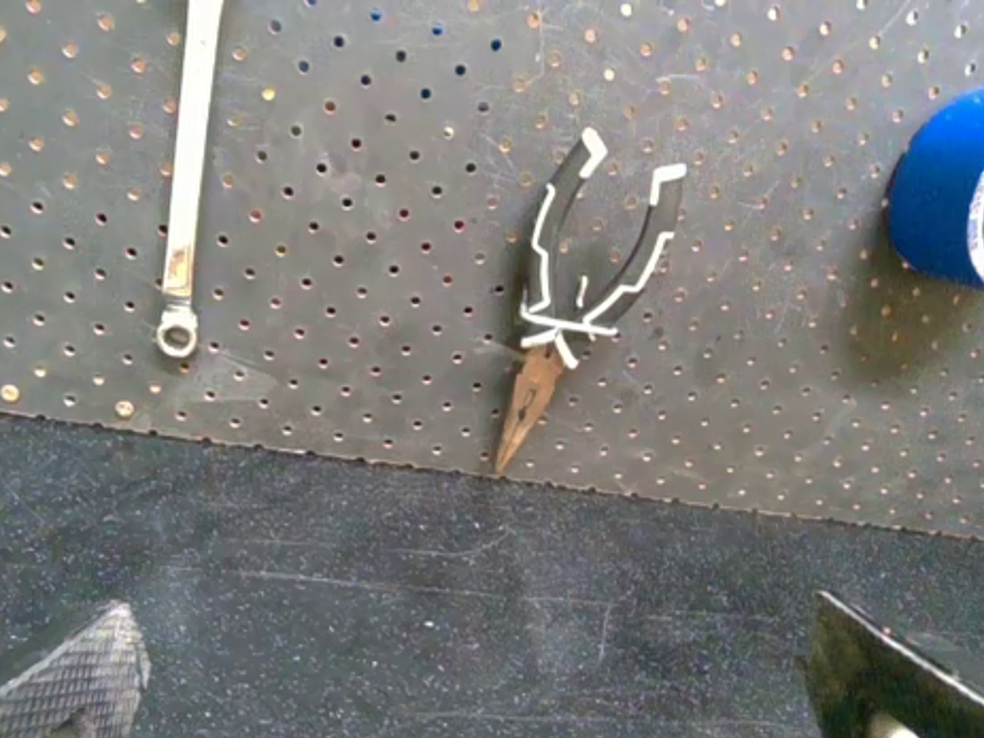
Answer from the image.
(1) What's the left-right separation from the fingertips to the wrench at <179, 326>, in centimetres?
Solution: left by 14.7 cm
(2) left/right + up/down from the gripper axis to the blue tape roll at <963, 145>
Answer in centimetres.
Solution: right by 21.0 cm, then up by 3.4 cm
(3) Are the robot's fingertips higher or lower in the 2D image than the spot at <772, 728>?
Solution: higher
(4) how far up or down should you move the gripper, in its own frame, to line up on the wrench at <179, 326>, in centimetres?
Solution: down by 4.8 cm
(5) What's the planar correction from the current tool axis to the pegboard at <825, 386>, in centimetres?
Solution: right by 18.5 cm, then down by 9.4 cm
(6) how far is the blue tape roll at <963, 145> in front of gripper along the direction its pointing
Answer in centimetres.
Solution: 26.4 cm
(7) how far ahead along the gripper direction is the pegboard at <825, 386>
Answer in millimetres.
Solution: 277 mm
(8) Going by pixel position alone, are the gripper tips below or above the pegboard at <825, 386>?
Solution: below
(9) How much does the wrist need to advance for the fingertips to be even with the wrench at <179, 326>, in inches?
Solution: 9.0 in
